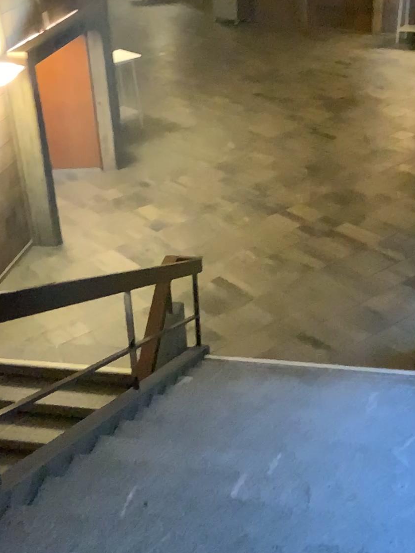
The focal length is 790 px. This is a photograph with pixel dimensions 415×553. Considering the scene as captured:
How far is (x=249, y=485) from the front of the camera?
11.4 ft

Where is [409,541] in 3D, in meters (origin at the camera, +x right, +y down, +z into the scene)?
(0.74, 0.97, 2.95)

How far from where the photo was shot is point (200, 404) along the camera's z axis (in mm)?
4910

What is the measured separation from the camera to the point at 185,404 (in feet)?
16.0

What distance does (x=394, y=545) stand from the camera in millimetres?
2911

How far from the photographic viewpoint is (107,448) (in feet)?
13.0

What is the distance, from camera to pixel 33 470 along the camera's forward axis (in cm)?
340

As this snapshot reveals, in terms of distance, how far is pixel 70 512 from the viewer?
3.08 m

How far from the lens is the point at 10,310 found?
2.92m

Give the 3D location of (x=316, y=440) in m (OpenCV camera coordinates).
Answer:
(0.58, 0.87, 4.24)

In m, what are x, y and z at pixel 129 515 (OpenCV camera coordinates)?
(-0.30, 0.93, 3.08)

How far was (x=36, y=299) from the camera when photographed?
3.10 m
